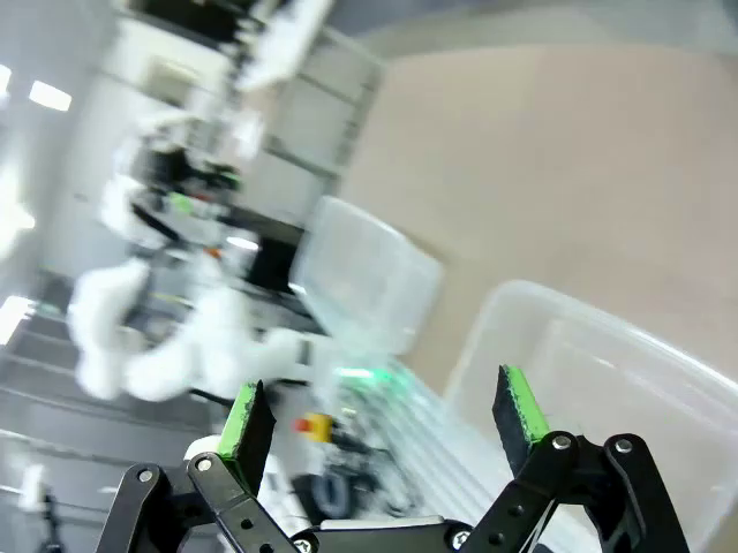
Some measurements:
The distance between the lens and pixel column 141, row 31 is 357.7 centimeters.
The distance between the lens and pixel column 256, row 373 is 81.5 centimeters.
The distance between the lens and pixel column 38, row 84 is 234.7 centimeters.
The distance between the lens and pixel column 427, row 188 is 75.5 centimeters.
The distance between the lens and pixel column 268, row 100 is 224.7 centimeters.
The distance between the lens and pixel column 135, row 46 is 362.9 centimeters.
